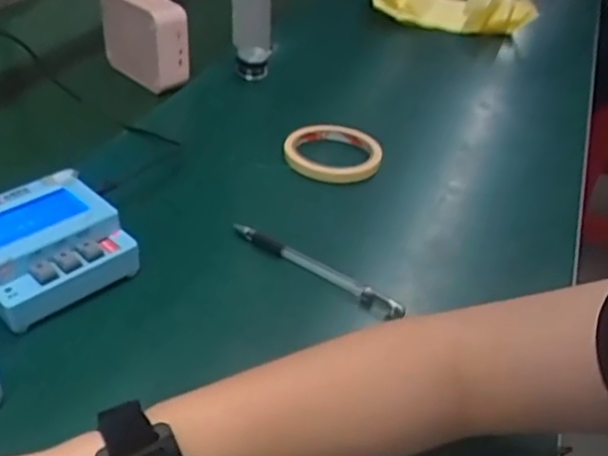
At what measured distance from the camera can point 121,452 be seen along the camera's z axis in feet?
0.892

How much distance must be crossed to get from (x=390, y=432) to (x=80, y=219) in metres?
0.268

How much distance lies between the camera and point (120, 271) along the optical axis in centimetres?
46.2

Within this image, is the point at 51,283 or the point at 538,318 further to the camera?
the point at 51,283

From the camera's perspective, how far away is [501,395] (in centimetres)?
32.4

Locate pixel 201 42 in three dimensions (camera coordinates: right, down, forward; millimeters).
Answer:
(-178, -321, 1096)

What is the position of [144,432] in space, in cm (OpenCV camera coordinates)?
(-7.0, 9.0, 27.9)

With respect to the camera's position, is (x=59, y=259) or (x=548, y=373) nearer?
(x=548, y=373)

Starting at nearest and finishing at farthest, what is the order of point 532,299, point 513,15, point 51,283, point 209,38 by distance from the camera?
point 532,299, point 51,283, point 513,15, point 209,38

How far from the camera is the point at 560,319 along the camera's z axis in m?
0.325

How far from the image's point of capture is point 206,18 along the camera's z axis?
1047 mm

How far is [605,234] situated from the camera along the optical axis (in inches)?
60.31

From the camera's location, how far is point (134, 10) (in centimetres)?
72.9

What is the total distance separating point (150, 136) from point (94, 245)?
207 millimetres

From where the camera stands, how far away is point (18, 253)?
42.3 centimetres

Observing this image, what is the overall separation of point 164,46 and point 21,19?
683 millimetres

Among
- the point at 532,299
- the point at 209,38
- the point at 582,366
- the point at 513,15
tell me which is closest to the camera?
the point at 582,366

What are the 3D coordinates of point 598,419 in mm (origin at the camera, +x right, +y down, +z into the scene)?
(142, 92, 311)

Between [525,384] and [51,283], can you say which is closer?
[525,384]

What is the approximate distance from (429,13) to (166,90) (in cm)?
45.2

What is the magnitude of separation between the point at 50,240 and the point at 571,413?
34.0 centimetres

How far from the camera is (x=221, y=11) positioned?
101.8cm

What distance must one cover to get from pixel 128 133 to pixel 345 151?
0.737 ft
